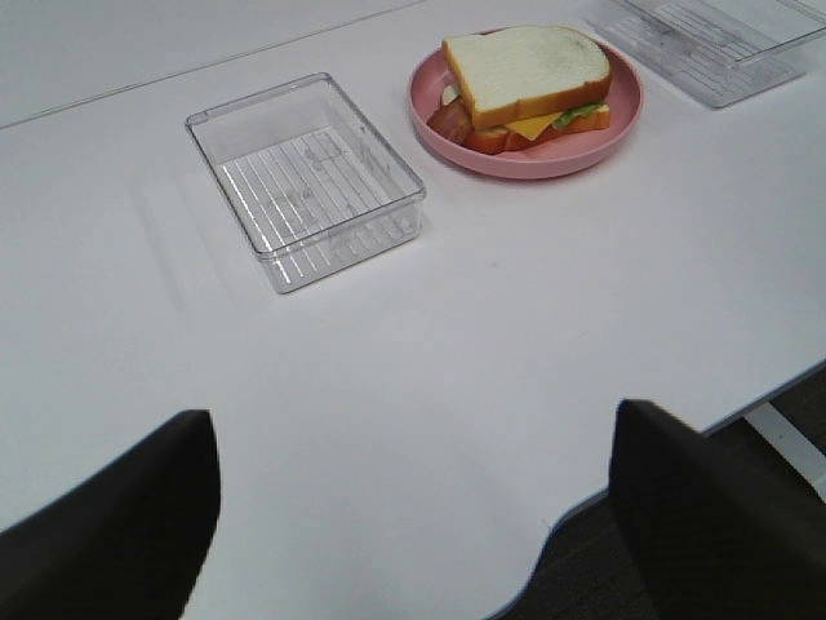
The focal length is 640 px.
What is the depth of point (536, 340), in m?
0.433
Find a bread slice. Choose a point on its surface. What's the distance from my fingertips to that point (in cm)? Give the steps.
Where the fingertips would meet: at (410, 449), depth ≈ 12.1 cm
Bread slice: at (520, 71), depth ≈ 55.2 cm
Forward = object depth − fingertip depth = 55.2 − 12.1 = 43.1 cm
Right of the fingertips ≈ 9.5 cm
Down from the fingertips ≈ -21.3 cm
Distance = √(forward² + right² + down²) = √(43.1² + 9.5² + (-21.3)²) = 49.0 cm
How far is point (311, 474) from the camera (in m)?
0.377
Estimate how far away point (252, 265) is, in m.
0.491
